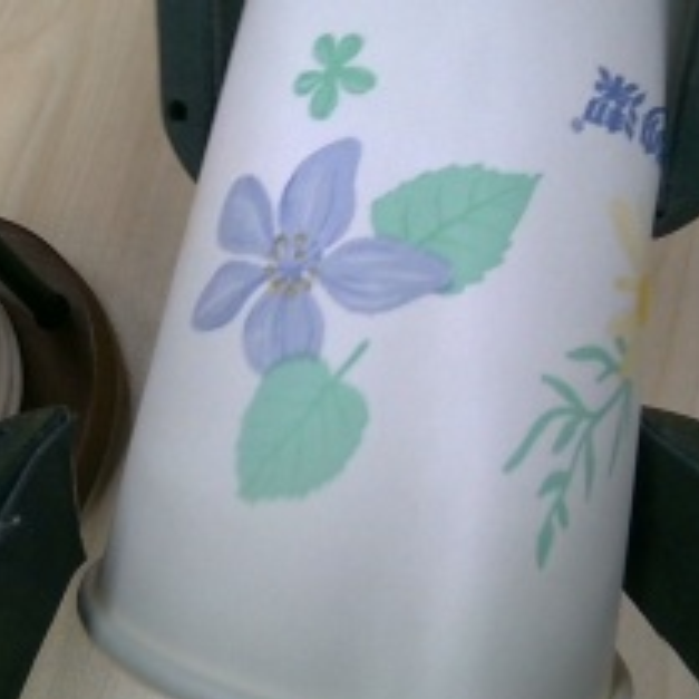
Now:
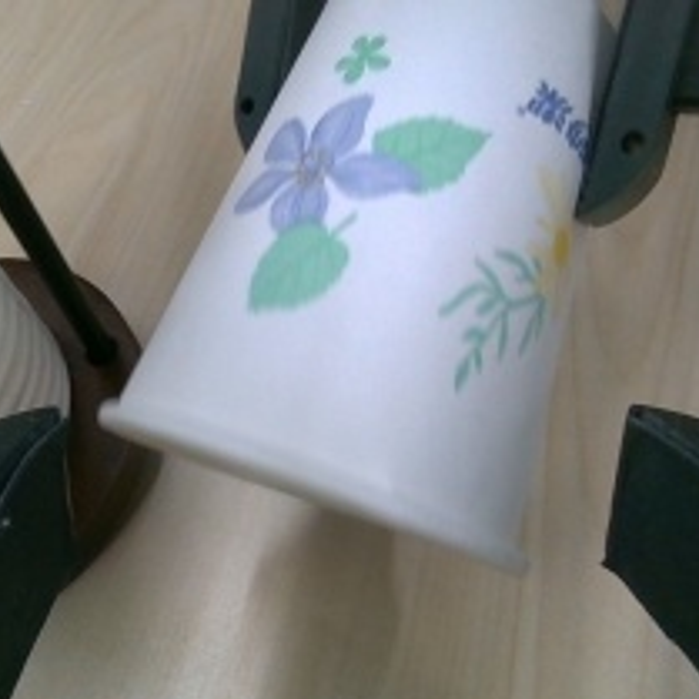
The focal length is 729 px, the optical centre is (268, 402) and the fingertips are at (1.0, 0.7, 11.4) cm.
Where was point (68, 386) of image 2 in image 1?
[18, 358]
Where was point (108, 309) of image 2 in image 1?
[53, 261]
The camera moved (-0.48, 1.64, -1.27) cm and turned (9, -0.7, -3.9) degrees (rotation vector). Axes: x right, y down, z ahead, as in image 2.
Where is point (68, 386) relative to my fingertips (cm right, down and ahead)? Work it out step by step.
Match in image 1: (18, 358)
Lens distortion: small
Corrected for the turn = (18, 358) rotated by (-9, 0.7, 3.9) degrees = (27, 456)
Disparity in y = 456 - 386 = 70 px
Pixels from centre = 456 - 402 = 54 px
Depth = (focal length * move down - pixels from centre * move ahead) / disparity = (729 * 1.64 - 54 * (-1.27)) / 70 = (1195.56 - (-68.58)) / 70 = 1264.14 / 70 = 18.1 cm
Right of the camera = (x - centre x) * depth / focal length = (68 - 268) * 18.1 / 729 = -5.0 cm
Down from the camera = (y - centre y) * depth / focal length = (386 - 402) * 18.1 / 729 = -0.4 cm
From the fingertips = (right, down, depth) - fingertips = (-5.0, -0.4, 18.1) - (1.0, 0.7, 11.4) = (-6.0, -1.1, 6.7) cm
Between the fingers? no
